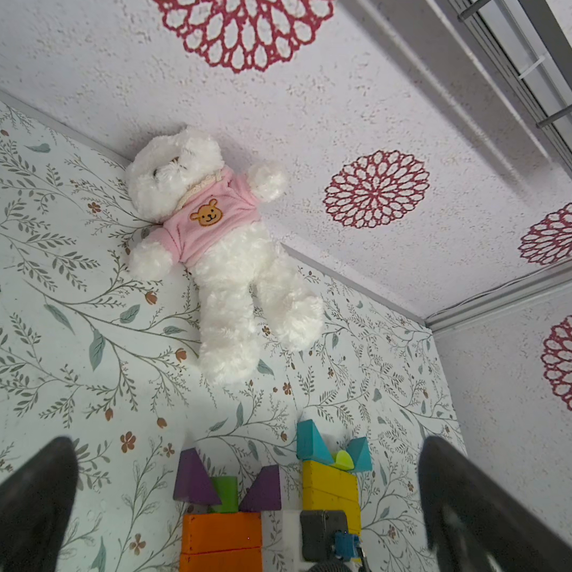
[INFO] claw alignment to the orange bar at <215, 531> (cm; count right and down as positive): [-3.7, +29.8]
[INFO] the pink shirt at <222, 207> sideways correction (cm; use signs: + is right): -3.9
[INFO] the teal triangle at <311, 449> ahead of fingertips along the approach axis (cm): 23.3
[INFO] L/R offset from the gripper to the teal triangle at <311, 449> (cm; positive means right): +7.3
[INFO] the plush bear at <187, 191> sideways distance from gripper (cm; positive means right): -8.1
[INFO] remaining gripper advance to the pink shirt (cm): 35.8
